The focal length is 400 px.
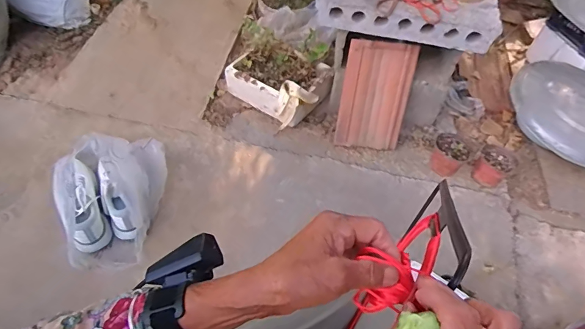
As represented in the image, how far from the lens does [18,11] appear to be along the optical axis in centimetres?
171.7

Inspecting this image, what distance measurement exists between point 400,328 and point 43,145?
53.21 inches

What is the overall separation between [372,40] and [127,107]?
86.8 cm

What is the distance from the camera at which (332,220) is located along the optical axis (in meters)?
0.32

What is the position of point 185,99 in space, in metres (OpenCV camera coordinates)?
(-0.385, -0.233, 1.433)

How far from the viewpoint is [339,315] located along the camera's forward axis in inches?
22.98

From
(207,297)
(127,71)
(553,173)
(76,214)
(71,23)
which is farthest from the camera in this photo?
(71,23)

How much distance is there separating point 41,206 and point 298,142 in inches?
30.03

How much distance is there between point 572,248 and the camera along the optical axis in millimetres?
1143

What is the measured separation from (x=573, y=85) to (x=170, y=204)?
1366mm

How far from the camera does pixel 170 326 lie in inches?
12.44

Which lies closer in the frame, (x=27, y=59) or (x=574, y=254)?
(x=574, y=254)

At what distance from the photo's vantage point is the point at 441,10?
102.5cm

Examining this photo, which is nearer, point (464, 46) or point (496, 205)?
point (464, 46)

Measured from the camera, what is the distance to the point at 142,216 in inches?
41.66

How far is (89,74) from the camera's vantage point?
1.47 metres

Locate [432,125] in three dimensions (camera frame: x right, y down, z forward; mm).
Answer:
(493, -136, 1397)

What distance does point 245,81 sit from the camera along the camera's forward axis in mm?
1338

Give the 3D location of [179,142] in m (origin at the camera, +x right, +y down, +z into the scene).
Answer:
(-0.360, -0.071, 1.269)

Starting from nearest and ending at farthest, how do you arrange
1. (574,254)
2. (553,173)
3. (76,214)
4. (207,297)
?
(207,297) < (76,214) < (574,254) < (553,173)

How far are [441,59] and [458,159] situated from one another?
31.7cm

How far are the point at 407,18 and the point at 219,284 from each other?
0.93m

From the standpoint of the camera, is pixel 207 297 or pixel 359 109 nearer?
pixel 207 297
